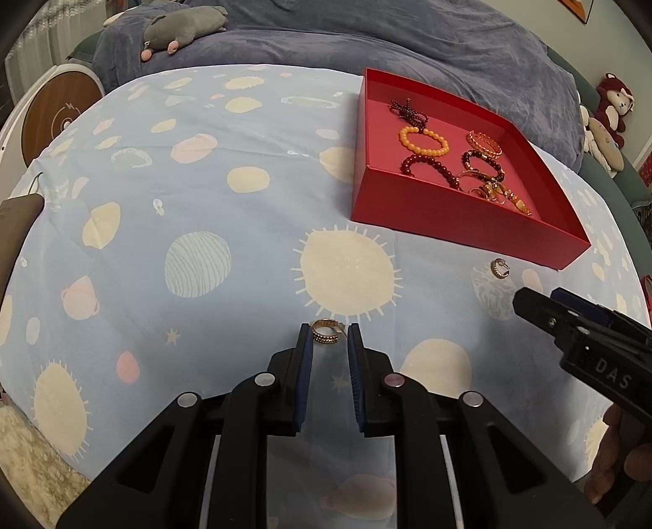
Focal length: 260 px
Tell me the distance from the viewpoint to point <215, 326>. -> Around 12.8 cm.
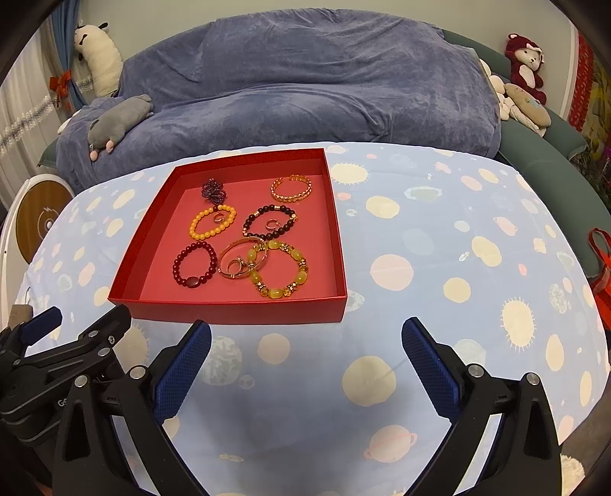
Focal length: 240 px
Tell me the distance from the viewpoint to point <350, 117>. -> Around 74.1 cm.
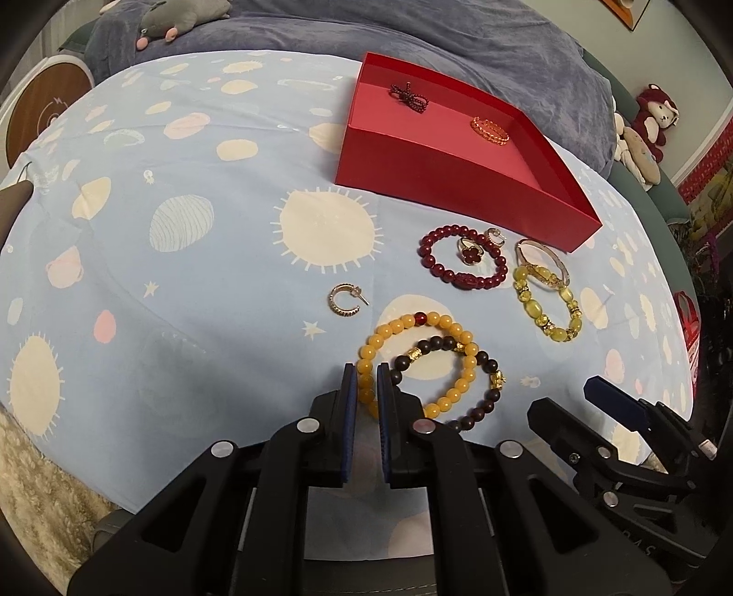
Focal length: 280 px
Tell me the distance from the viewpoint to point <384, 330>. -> Around 14.3 cm.
